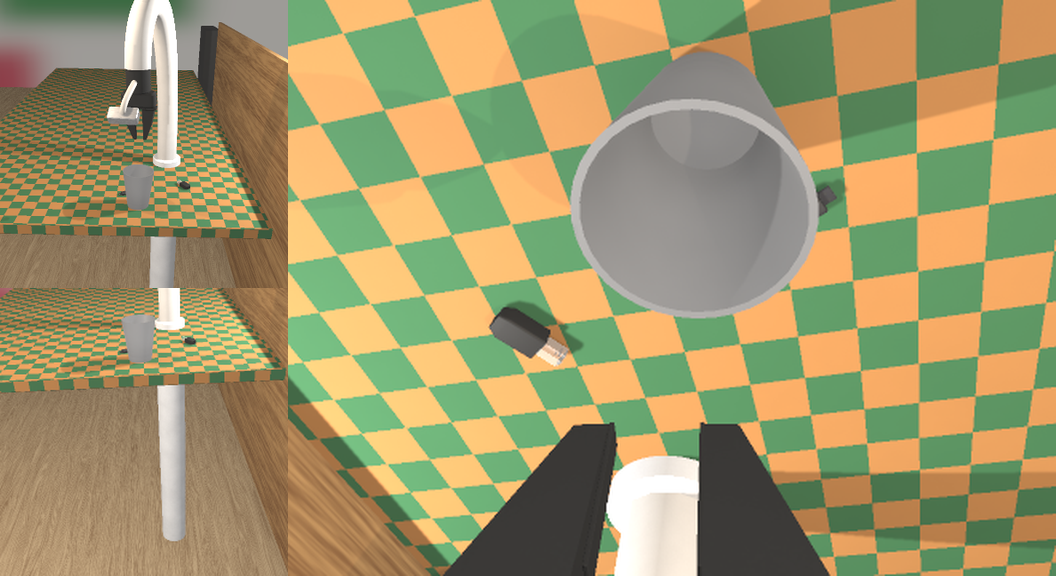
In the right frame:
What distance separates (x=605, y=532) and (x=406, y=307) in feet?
0.803

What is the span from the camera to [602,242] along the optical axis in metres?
0.210

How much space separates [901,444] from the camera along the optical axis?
0.392 metres

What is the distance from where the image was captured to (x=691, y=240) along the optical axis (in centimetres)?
24.3

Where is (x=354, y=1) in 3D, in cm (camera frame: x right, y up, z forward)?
(-13.4, 12.1, 25.9)

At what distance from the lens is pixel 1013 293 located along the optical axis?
0.314m

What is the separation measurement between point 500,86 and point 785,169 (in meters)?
0.141

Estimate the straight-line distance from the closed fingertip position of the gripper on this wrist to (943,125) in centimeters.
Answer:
21.7

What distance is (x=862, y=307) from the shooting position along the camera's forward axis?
0.328m

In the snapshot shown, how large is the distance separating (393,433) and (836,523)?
333 millimetres

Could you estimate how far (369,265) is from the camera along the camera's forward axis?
0.341 meters

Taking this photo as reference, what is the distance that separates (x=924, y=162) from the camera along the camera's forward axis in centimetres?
27.5

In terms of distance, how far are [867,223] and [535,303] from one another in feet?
0.625

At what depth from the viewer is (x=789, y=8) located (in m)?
0.242

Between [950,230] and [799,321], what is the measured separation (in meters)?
0.095

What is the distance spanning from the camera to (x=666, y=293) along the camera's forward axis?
0.718 feet

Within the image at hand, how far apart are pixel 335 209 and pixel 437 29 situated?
0.118 m

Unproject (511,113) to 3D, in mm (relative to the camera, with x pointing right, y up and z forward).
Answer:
(-75, 81, 281)

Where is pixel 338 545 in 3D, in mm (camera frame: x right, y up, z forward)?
(-344, -266, 634)
